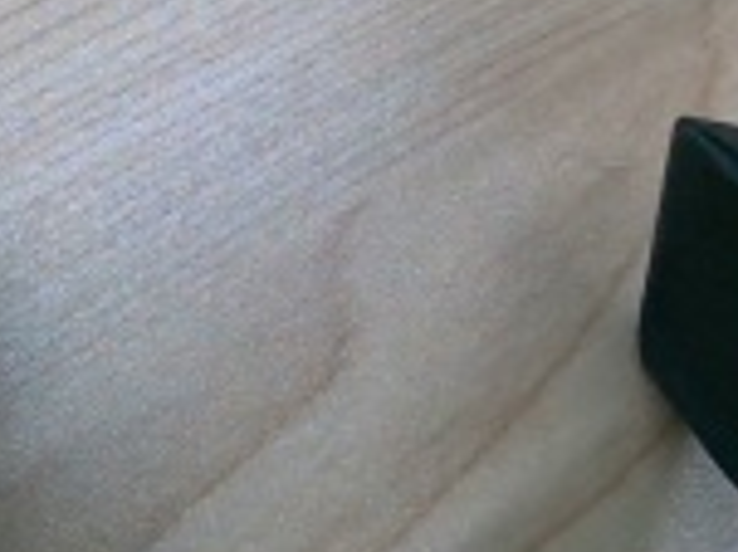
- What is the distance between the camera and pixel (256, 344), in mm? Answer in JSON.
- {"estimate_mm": 105}
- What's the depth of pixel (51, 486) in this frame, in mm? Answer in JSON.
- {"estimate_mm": 97}
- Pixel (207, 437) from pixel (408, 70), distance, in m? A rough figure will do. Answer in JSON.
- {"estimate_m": 0.05}
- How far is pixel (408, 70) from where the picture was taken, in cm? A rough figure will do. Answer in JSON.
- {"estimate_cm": 12}
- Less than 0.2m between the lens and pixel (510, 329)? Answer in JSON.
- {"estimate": true}
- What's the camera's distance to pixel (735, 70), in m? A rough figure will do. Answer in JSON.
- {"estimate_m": 0.12}
